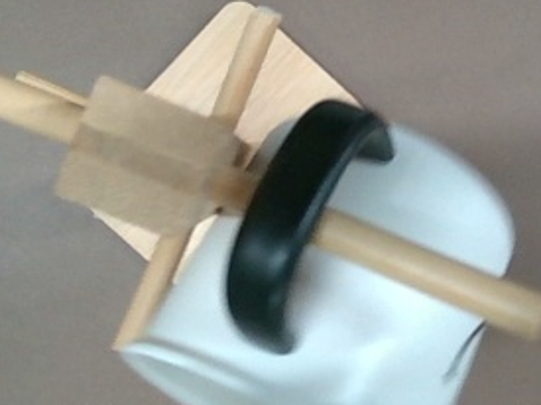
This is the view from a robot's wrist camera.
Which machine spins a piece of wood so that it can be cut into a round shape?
A lathe
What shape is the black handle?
A curved arc
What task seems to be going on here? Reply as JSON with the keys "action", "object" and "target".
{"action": "hang or remove", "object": "white mug", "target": "wooden peg"}
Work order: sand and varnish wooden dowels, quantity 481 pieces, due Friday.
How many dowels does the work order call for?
The work order calls for 481 pieces.
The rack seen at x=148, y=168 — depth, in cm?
15.2
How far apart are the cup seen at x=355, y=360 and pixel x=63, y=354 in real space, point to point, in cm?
34.6
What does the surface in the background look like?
Plain and greyish-brown
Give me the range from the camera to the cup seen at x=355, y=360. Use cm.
19.2
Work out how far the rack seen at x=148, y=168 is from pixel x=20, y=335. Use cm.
38.3
